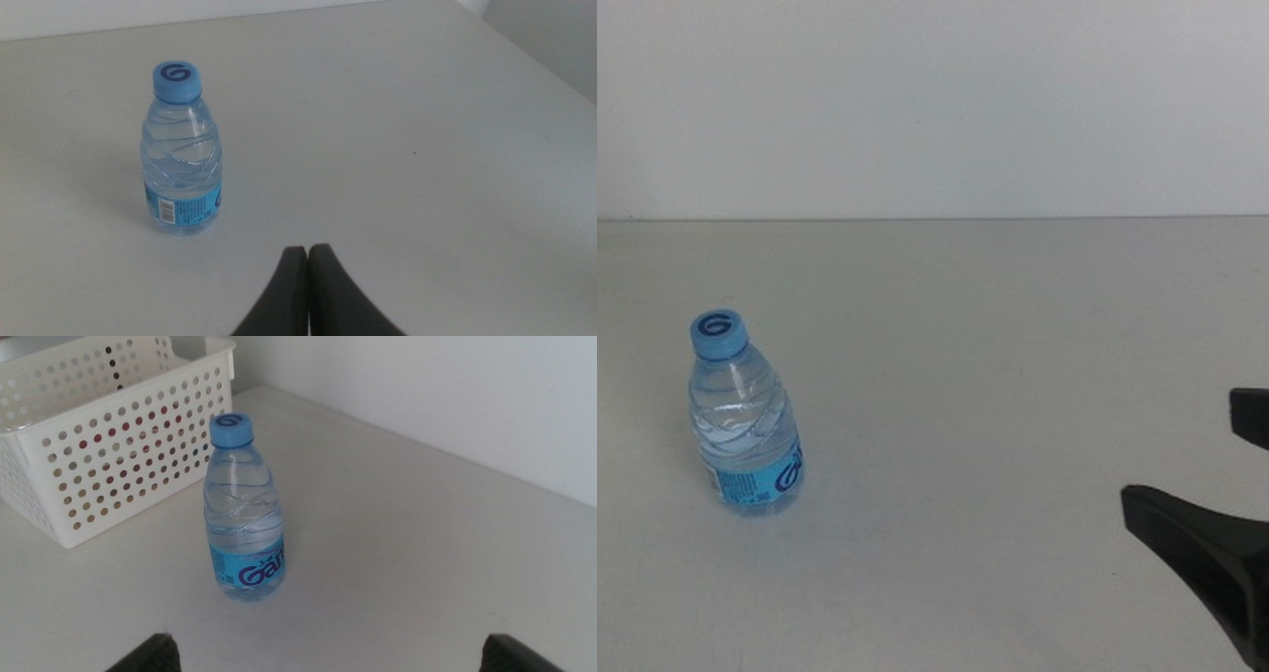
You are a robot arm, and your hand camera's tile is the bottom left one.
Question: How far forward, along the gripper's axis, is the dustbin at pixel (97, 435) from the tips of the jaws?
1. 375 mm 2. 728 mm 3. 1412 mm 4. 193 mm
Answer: 1. 375 mm

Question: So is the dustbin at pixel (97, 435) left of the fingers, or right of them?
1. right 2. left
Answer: 2. left

